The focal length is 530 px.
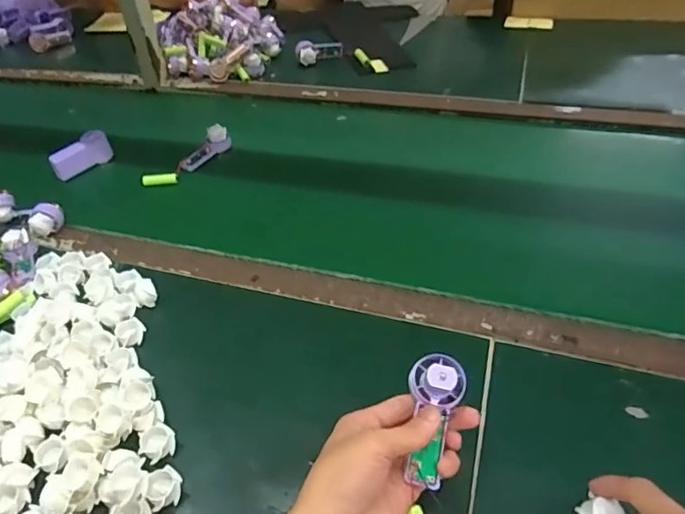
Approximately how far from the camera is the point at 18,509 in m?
0.411

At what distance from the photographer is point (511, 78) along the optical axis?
104.2 centimetres

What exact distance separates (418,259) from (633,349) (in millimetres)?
364

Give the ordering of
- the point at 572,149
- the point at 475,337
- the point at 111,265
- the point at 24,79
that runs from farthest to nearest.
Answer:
the point at 24,79
the point at 572,149
the point at 111,265
the point at 475,337

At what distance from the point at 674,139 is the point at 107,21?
1.271 metres

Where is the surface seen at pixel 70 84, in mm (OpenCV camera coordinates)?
(-565, -358, 1046)

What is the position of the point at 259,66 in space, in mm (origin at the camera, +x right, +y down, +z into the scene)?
(-157, -356, 974)

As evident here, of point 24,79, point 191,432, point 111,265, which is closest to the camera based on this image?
point 191,432

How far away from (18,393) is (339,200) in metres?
0.520

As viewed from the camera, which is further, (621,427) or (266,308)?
(266,308)

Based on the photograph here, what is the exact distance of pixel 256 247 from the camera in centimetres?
80.9

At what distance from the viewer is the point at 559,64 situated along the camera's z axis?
1121mm

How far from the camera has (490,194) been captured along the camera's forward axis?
81.1 cm

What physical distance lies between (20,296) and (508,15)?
42.24 inches

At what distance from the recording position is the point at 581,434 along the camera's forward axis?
49.0 centimetres

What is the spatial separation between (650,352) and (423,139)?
45.5 centimetres

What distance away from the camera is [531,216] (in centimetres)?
79.8

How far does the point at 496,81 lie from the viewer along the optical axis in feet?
3.425

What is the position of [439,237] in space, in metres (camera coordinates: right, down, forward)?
(0.149, -0.031, 0.833)

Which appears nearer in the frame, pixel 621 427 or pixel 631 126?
pixel 621 427

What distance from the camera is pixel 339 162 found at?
0.835 m

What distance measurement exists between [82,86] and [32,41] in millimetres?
266
